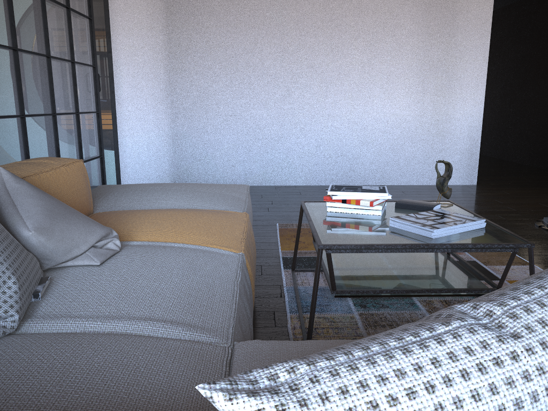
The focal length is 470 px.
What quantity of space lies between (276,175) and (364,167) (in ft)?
3.19

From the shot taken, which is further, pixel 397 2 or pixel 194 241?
pixel 397 2

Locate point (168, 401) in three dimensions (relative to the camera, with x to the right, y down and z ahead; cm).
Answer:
(-18, 33, 82)

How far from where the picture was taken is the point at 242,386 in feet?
1.13

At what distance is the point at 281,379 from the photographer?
357mm

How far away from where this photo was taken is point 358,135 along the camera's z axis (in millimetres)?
5163

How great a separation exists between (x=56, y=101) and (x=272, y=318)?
2.27 metres

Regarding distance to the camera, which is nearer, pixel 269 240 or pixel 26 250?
pixel 26 250

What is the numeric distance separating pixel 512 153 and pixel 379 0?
3.88 metres

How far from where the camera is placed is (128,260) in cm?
142

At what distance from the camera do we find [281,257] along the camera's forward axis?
9.07 feet

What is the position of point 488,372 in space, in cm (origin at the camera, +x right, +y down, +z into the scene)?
(17, 13, 37)

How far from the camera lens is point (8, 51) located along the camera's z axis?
263 cm

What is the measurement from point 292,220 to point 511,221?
5.56 ft

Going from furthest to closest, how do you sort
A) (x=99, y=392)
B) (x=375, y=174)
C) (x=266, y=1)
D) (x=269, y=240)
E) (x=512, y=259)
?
1. (x=375, y=174)
2. (x=266, y=1)
3. (x=269, y=240)
4. (x=512, y=259)
5. (x=99, y=392)

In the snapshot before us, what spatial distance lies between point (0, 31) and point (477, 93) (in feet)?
14.6

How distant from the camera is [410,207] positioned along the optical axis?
7.18 ft

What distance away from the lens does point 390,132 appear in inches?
203

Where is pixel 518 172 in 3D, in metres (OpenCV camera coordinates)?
(3.25, -0.49, 6.31)

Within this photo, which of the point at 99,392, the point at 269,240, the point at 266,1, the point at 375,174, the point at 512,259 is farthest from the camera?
the point at 375,174

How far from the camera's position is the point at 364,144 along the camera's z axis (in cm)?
518

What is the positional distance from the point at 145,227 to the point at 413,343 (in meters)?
1.58

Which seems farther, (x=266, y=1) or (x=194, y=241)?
(x=266, y=1)
